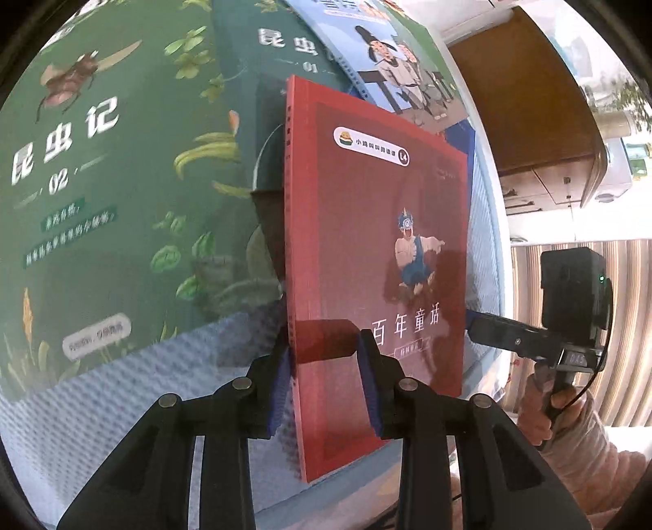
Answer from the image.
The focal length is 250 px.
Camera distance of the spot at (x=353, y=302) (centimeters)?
13.0 cm
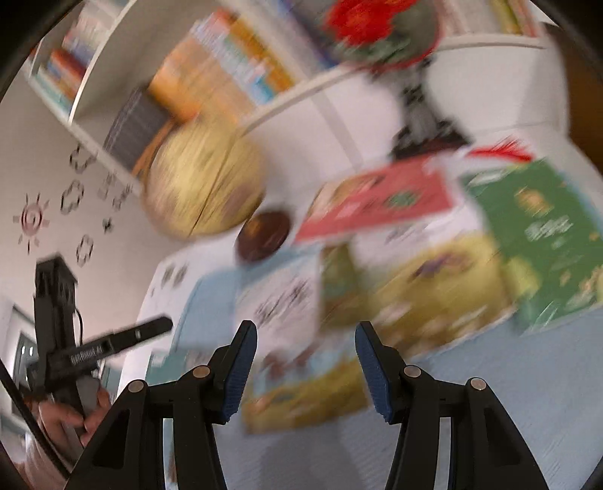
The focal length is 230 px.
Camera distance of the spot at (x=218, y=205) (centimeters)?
29.5 cm
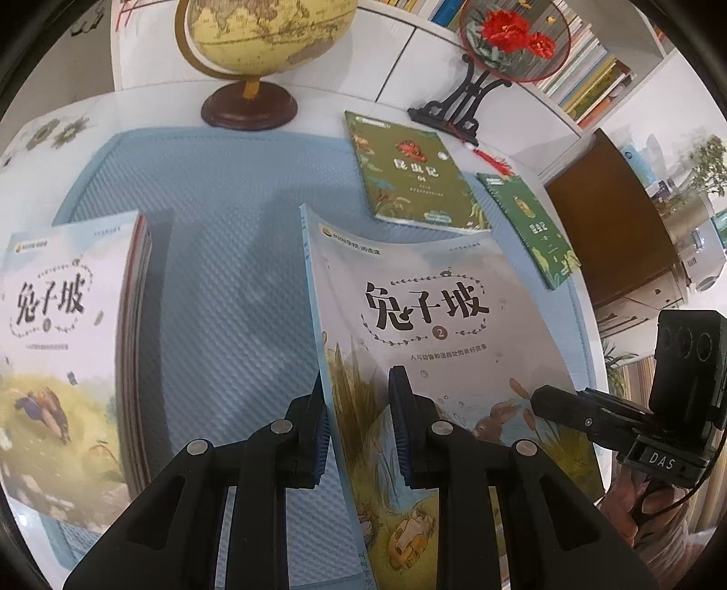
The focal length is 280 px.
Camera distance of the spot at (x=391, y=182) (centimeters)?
30.5 cm
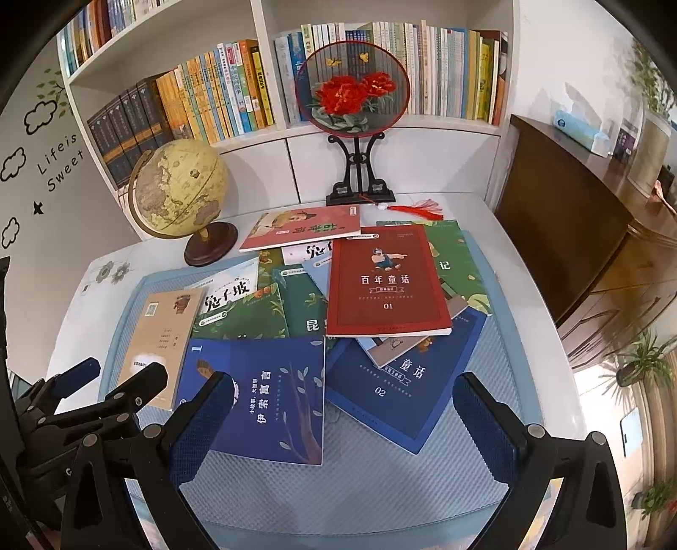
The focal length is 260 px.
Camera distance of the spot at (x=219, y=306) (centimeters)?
41.0 cm
